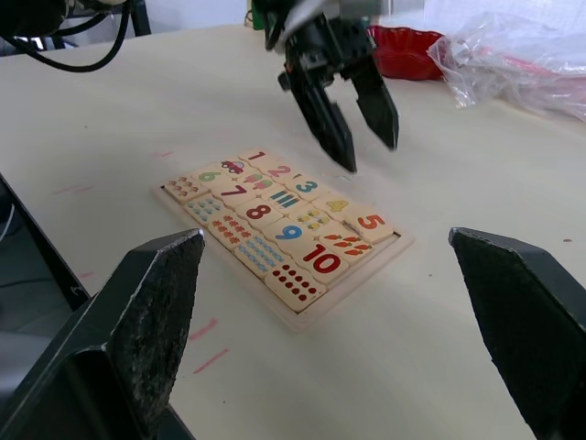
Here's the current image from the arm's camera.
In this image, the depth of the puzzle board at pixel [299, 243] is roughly 27 cm.
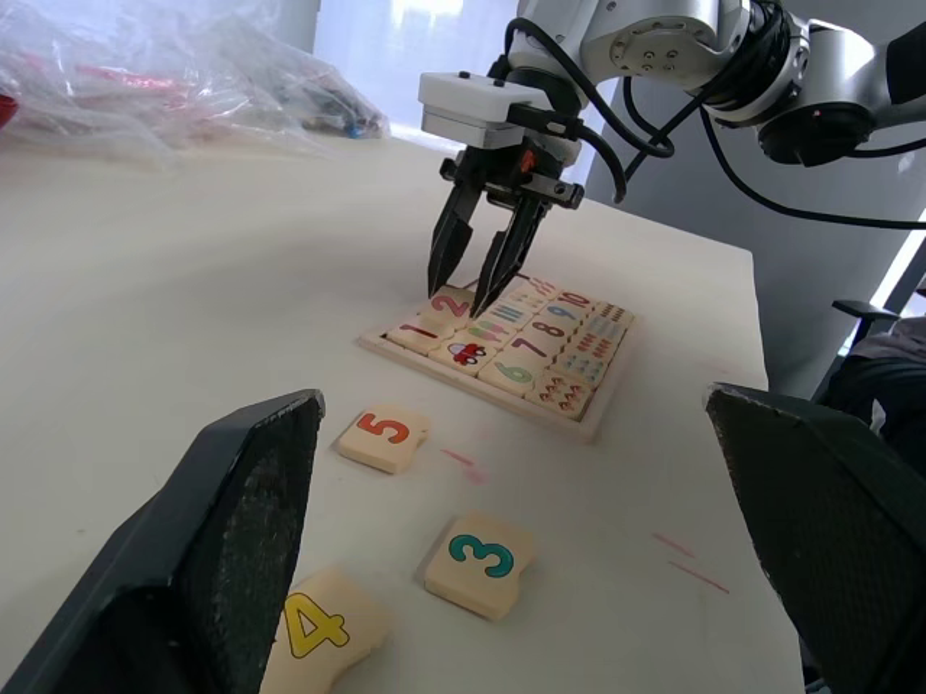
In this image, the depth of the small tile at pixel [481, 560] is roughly 18 cm.
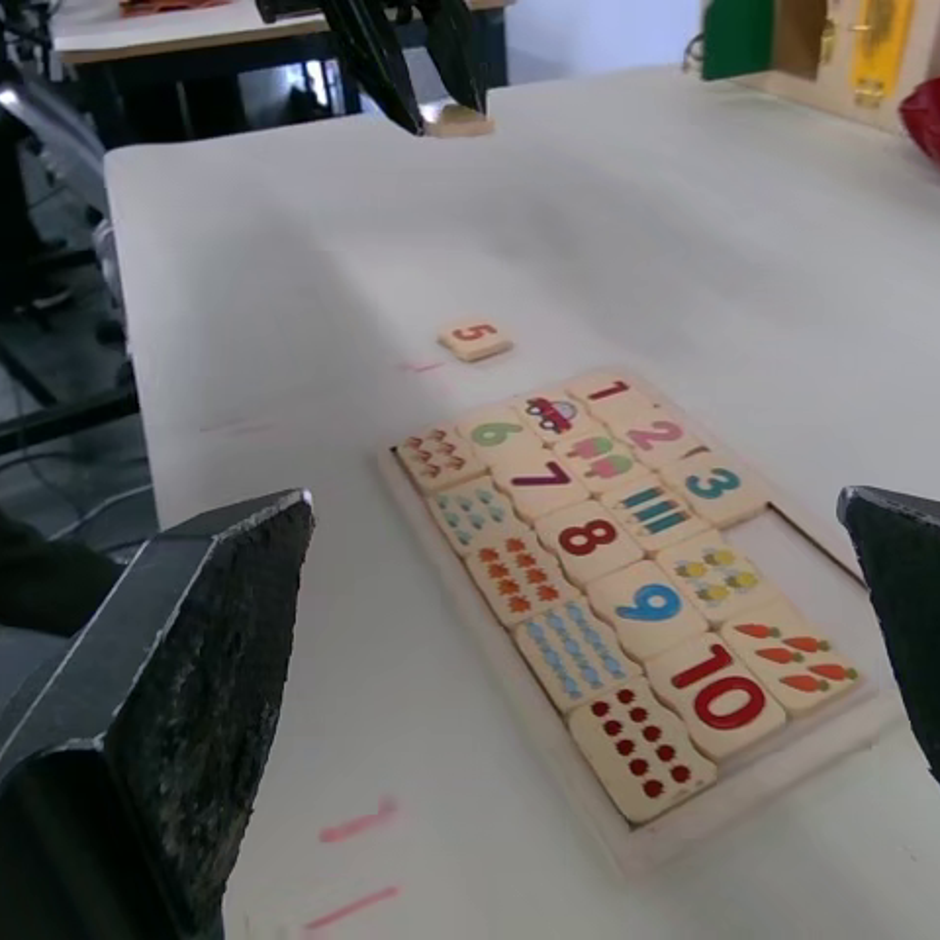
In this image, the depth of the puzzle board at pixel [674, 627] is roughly 24 cm.
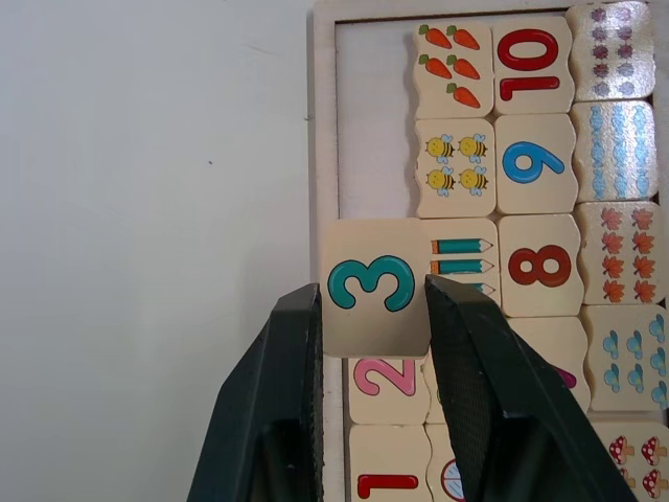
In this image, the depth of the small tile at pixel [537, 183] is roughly 14 cm.
